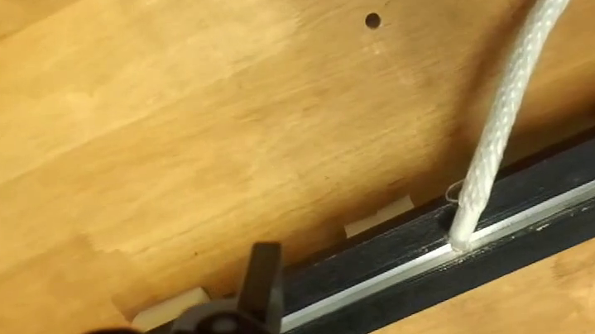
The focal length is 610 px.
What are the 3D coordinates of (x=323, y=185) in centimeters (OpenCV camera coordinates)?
(1.8, 1.3, 41.6)

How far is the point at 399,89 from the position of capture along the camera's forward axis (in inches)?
15.24

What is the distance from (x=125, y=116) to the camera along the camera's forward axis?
398mm

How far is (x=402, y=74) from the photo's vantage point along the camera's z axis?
38.4 cm

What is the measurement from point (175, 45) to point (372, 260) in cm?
17.9

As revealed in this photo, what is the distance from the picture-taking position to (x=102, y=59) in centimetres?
38.3

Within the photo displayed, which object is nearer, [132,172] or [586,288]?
[132,172]

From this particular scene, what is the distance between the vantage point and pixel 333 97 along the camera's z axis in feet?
1.280

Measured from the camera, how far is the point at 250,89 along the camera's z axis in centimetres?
38.9

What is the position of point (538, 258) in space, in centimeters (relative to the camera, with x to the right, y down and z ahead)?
(15.0, 5.7, 36.7)

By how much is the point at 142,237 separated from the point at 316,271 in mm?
135

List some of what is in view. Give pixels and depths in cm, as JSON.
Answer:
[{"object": "table", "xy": [134, 107], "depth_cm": 39.5}]

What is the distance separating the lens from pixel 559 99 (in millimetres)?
388

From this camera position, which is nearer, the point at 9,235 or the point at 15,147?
the point at 15,147

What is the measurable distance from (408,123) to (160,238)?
191 millimetres

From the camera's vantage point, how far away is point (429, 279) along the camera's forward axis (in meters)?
0.377
